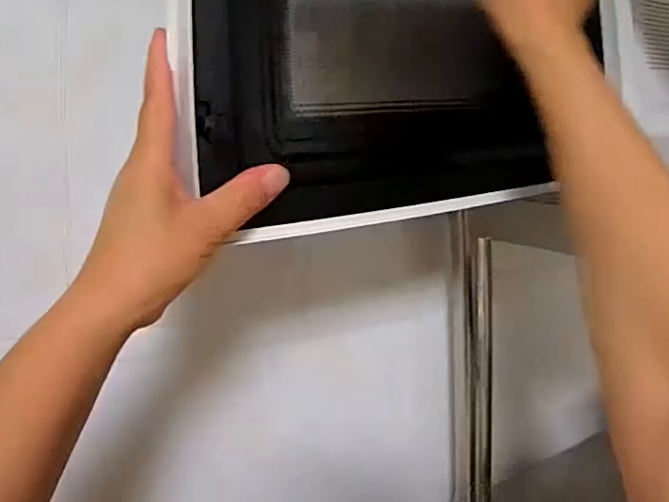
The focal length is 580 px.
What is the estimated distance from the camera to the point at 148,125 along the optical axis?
0.290 m

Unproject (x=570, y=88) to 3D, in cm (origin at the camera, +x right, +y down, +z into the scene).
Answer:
(12.6, -8.5, 28.4)

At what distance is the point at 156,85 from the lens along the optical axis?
297mm

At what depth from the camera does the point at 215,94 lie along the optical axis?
299mm

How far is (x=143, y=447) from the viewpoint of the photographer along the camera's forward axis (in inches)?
19.41

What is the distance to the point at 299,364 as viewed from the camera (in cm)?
54.2

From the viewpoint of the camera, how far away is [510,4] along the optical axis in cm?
30.9

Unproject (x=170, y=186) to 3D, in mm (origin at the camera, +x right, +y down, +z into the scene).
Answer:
(-82, -30, 281)

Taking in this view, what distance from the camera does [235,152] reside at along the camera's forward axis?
30.7cm

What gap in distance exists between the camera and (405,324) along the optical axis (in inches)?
23.04

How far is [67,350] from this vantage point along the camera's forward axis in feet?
0.830
